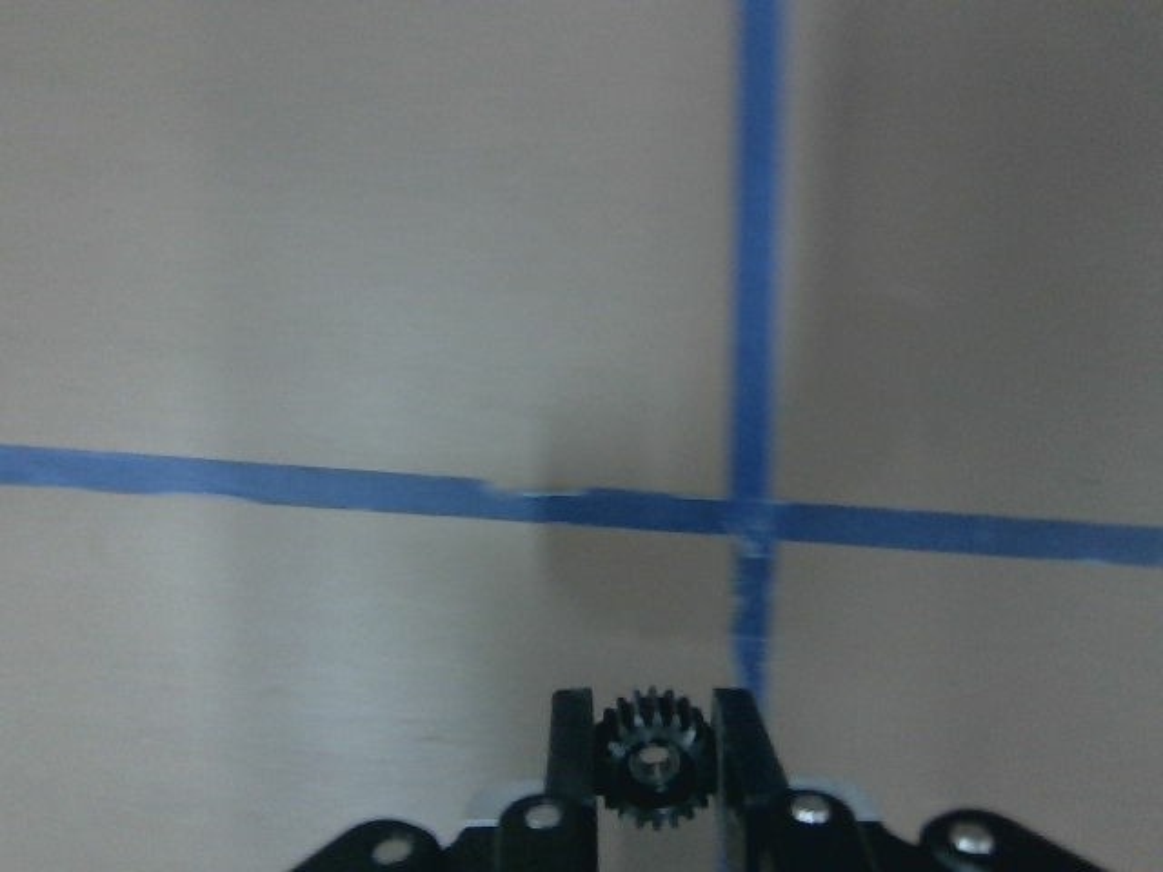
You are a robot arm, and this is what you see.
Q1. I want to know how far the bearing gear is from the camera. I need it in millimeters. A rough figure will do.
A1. 137

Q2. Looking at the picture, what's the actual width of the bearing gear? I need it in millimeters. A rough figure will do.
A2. 19

